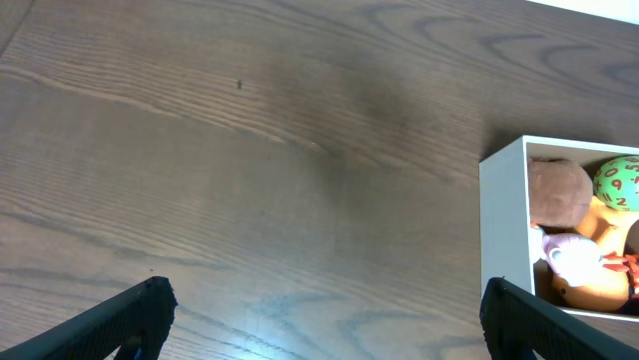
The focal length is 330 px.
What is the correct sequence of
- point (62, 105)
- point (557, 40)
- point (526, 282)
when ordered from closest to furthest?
point (526, 282) < point (62, 105) < point (557, 40)

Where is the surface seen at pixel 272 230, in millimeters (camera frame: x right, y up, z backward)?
(-66, -67, -432)

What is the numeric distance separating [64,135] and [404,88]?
1.641 feet

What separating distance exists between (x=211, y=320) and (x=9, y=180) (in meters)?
0.34

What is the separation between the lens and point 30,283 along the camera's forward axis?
40.6cm

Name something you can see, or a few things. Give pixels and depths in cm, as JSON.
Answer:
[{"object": "green ball", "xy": [618, 185], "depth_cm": 36.5}, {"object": "container", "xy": [503, 216], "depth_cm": 38.3}]

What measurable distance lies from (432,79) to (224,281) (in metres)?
0.42

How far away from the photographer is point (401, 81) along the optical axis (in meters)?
0.49

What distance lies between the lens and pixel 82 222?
427mm

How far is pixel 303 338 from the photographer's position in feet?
1.31

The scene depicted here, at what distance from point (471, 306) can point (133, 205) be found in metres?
0.47

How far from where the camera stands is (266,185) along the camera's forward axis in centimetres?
44.7

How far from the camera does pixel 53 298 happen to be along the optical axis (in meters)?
0.40

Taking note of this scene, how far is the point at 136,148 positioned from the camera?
1.495 ft

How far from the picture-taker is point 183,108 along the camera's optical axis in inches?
18.63

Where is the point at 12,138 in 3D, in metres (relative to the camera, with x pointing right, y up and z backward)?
(-0.438, 0.059, -0.454)

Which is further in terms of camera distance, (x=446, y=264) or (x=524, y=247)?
(x=446, y=264)
